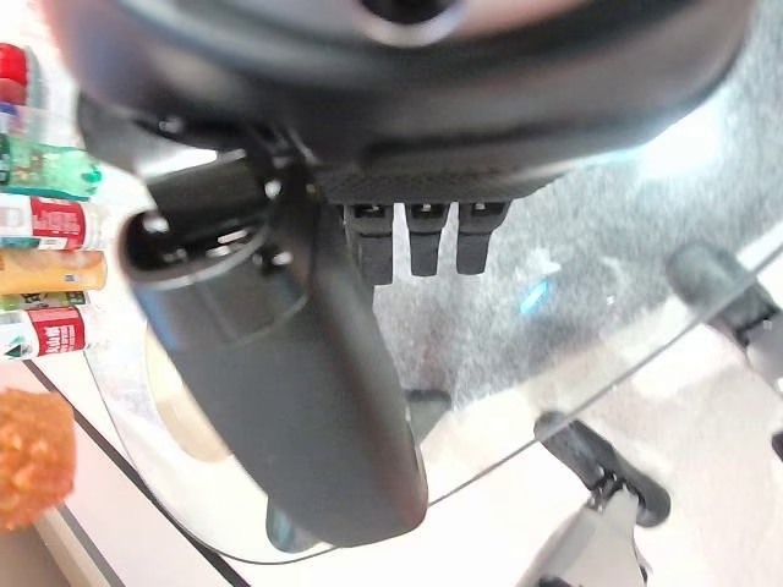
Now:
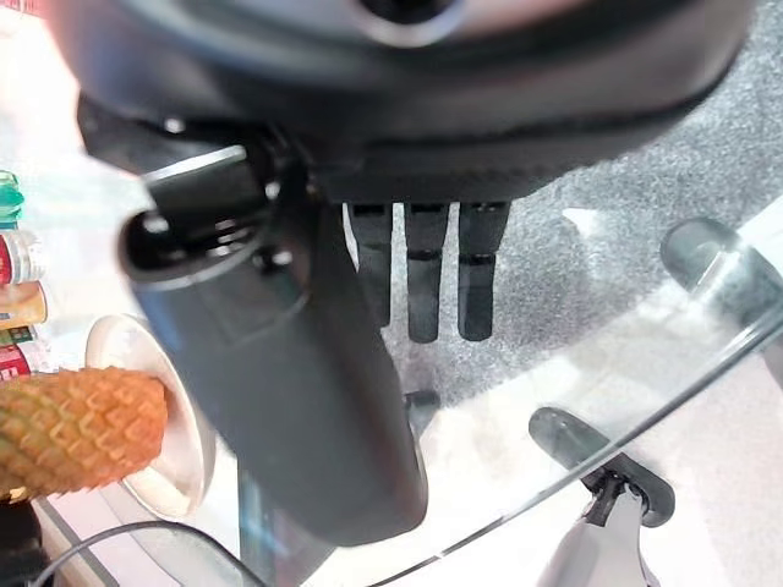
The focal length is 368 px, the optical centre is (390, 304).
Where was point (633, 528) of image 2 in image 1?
[630, 525]
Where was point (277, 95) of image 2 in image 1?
on the gripper
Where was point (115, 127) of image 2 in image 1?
on the gripper
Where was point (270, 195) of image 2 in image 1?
on the gripper
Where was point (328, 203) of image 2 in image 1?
on the gripper
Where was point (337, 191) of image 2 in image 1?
on the gripper
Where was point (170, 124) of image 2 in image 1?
on the gripper
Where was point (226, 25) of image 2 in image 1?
on the gripper
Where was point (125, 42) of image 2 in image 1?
on the gripper
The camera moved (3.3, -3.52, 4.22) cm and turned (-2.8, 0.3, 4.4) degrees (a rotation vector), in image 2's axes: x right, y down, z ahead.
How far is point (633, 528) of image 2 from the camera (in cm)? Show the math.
In image 1: (630, 525)
Lens distortion: small
Without the rotation = (630, 525) rotated by (2.8, -0.3, -4.4) degrees = (636, 482)
Shift in y = 482 − 528 = -46 px
Pixels from centre = 482 − 304 = 178 px
Depth = (focal length × move down − pixels from centre × move ahead) / shift = (368 × (-3.52) − 178 × 4.22) / (-46) = (-1295.36 − 751.16) / (-46) = -2046.52 / (-46) = 44.5 cm
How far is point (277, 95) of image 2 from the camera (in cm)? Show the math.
In image 1: it moves with the camera, so can't triangulate
Estimated depth ≈ 4.5 cm
